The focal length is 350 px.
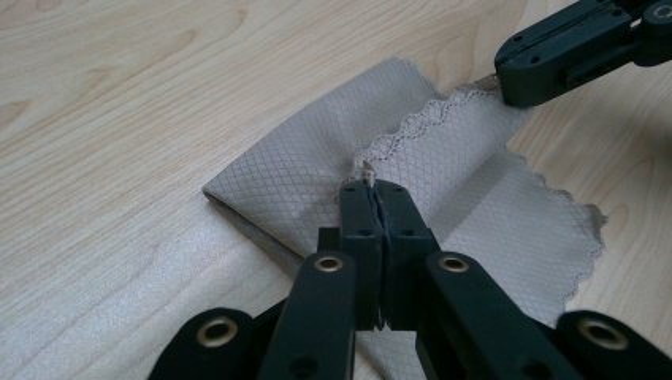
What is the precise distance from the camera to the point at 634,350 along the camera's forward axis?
50 millimetres

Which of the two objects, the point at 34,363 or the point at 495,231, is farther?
the point at 495,231

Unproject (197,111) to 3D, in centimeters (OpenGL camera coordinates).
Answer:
(-6.5, 3.7, -16.1)

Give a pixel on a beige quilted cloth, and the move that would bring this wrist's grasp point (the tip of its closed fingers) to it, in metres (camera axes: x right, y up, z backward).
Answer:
(309, 170), offset (-0.018, 0.014, 0.002)

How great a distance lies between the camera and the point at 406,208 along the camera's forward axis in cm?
8.9

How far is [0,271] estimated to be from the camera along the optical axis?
4.55 inches

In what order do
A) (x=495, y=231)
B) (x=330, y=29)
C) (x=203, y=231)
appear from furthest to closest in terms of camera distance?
(x=330, y=29)
(x=495, y=231)
(x=203, y=231)

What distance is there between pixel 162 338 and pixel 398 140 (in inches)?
4.06

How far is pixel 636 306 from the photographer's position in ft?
0.497

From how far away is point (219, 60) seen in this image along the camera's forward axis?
0.587 ft

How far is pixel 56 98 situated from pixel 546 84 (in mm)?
203

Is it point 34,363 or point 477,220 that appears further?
point 477,220

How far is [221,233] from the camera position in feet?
0.442

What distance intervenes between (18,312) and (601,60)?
0.693 ft

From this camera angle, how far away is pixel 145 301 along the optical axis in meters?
0.119

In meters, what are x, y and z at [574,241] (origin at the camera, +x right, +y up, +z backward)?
(0.112, -0.024, -0.161)

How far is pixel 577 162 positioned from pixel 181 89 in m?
0.212

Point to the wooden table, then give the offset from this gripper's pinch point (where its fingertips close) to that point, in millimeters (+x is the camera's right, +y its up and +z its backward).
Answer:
(119,95), offset (-110, 51, -44)

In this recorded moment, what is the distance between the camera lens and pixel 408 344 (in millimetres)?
121
